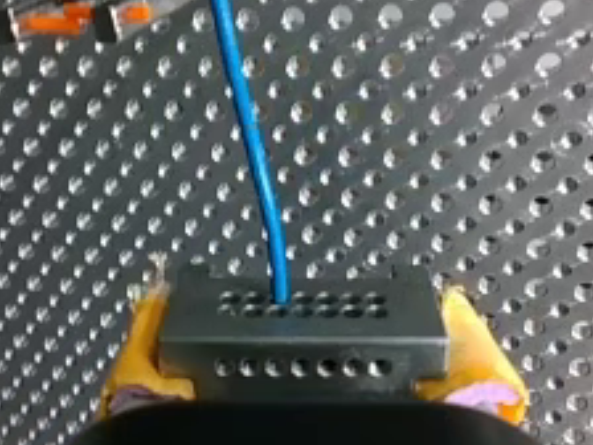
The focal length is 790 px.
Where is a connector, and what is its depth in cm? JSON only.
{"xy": [303, 324], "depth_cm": 11.4}
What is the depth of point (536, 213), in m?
0.335
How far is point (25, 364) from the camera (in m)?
0.467
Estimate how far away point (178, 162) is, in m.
0.373
